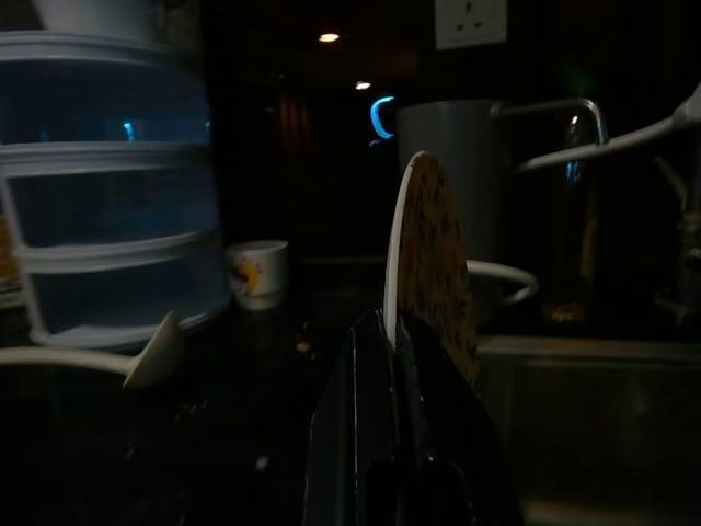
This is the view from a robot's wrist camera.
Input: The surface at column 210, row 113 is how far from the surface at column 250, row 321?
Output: about 278 millimetres
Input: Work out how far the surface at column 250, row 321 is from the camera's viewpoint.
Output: about 544 millimetres
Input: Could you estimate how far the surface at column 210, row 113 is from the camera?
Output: about 583 millimetres
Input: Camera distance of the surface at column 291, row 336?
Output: about 494 millimetres
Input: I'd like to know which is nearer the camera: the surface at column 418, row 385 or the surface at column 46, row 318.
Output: the surface at column 418, row 385
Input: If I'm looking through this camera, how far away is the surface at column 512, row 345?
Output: about 455 millimetres
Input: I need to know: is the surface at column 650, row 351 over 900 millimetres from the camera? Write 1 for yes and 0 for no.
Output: 0
